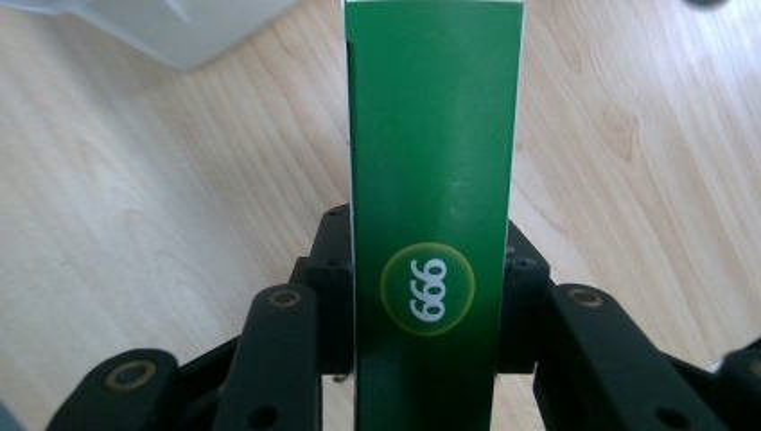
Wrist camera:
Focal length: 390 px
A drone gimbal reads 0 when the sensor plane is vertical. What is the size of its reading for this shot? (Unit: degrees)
81

